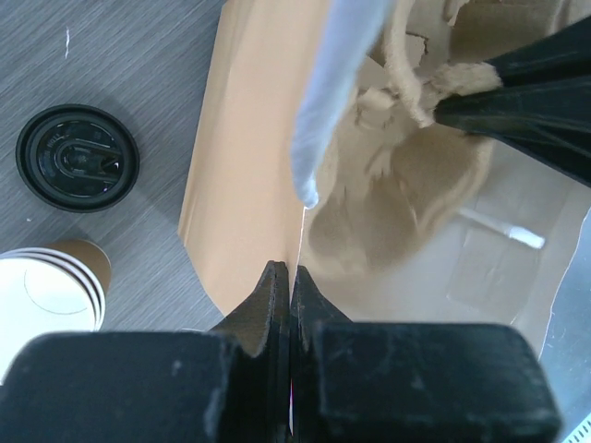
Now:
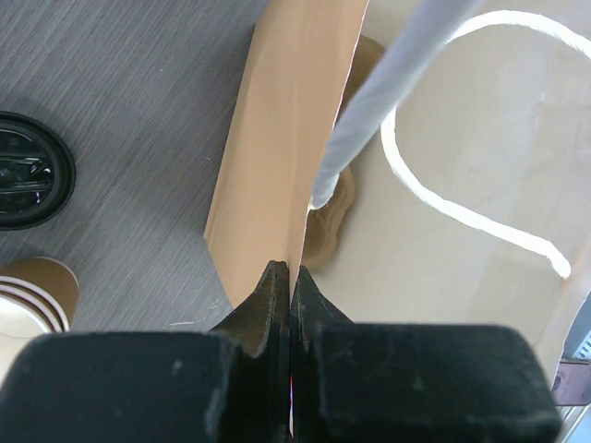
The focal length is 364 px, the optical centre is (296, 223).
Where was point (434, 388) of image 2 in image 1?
on the gripper
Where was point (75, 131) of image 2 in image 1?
[146, 135]
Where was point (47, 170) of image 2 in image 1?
[116, 164]
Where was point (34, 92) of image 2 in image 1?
[121, 95]
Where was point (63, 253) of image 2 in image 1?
[105, 241]
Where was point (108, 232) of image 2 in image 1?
[150, 230]
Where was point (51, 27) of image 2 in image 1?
[150, 44]
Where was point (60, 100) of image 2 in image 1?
[140, 105]
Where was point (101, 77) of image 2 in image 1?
[180, 94]
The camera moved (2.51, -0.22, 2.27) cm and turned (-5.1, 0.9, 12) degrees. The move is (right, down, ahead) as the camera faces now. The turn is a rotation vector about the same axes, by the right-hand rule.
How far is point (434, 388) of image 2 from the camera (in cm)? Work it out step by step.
Match in image 1: it moves with the camera, so can't triangulate
Depth: about 3.1 cm
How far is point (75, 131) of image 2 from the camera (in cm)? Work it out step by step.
Match in image 1: (146, 135)
Lens distortion: small
With the camera's turn undone = (146, 135) rotated by (5.1, -0.9, -12) degrees = (117, 134)
Disparity in x = 117 - 75 = 42 px
Pixels from centre = 117 - 296 = -179 px
Depth = (focal length * move right - pixels from centre * move ahead) / disparity = (364 * 2.51 - (-179) * 2.27) / 42 = (913.64 - (-406.33)) / 42 = 1319.97 / 42 = 31.4 cm
